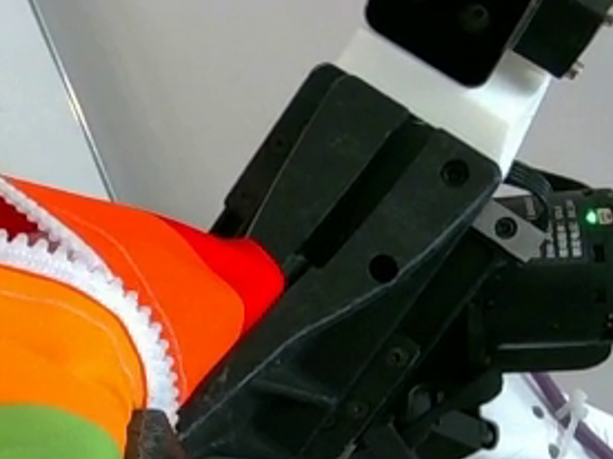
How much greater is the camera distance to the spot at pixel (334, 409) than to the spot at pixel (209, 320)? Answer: 6.4 cm
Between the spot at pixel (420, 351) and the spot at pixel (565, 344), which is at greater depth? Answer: The spot at pixel (565, 344)
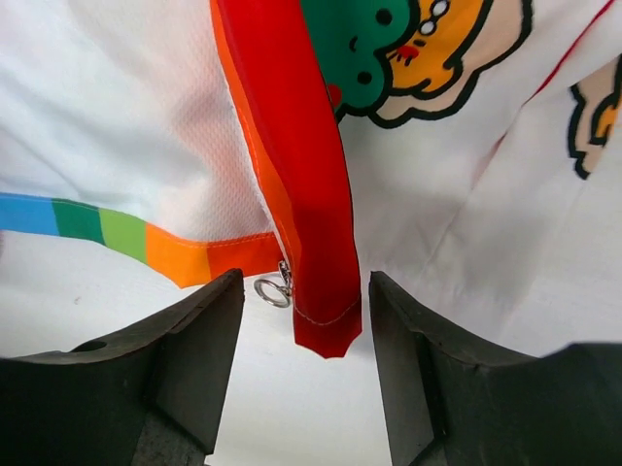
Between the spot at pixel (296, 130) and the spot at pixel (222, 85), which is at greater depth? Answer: The spot at pixel (222, 85)
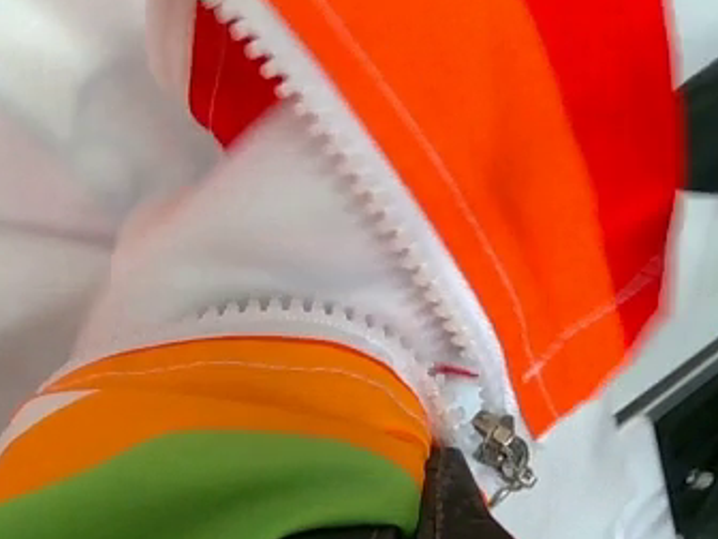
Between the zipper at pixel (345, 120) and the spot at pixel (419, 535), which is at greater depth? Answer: The zipper at pixel (345, 120)
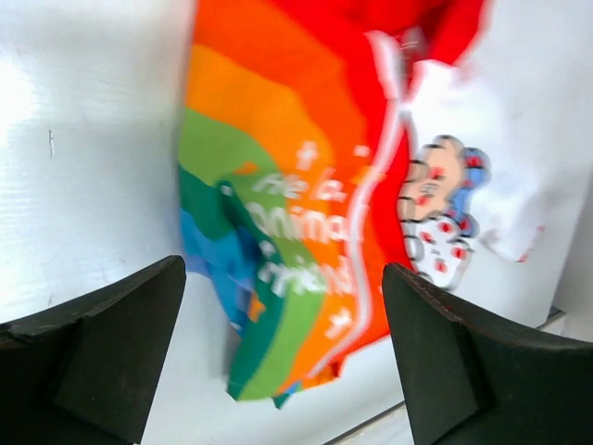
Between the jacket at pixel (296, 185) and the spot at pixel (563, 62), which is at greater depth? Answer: The spot at pixel (563, 62)
